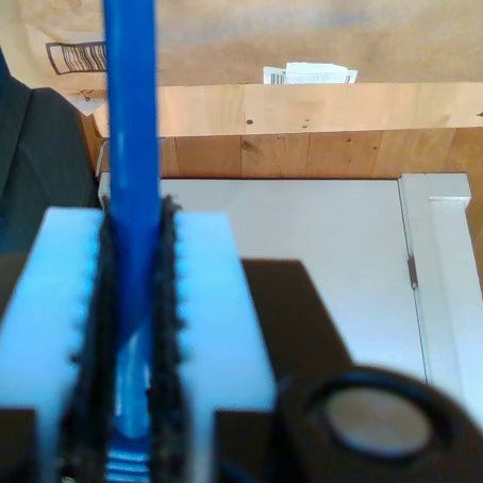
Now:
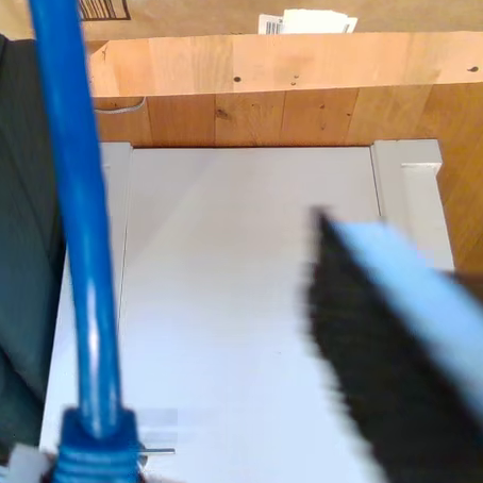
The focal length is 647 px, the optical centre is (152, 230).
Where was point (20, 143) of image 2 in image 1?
[49, 174]
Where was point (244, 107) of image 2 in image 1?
[269, 141]
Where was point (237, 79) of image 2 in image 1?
[250, 122]
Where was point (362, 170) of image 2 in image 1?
[389, 202]
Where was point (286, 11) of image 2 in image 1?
[289, 64]
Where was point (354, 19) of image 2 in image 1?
[355, 71]
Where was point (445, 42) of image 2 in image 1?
[452, 88]
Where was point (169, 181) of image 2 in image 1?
[195, 212]
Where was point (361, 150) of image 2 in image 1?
[388, 183]
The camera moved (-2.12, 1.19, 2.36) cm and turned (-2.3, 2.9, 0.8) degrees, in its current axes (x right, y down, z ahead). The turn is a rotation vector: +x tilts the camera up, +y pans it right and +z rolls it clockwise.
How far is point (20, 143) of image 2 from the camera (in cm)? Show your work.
In image 1: (49, 174)
Lens distortion: small
Corrected for the turn = (49, 174) rotated by (2.3, -2.9, -0.8) degrees = (14, 149)
Shift in x = 14 - 20 = -6 px, too small to triangulate
Depth ≈ 148.0 cm
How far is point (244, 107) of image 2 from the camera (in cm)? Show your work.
In image 1: (269, 141)
Lens distortion: small
Corrected for the turn = (269, 141) rotated by (2.3, -2.9, -0.8) degrees = (235, 114)
Shift in x = 235 - 244 = -9 px, too small to triangulate
Depth ≈ 190.2 cm
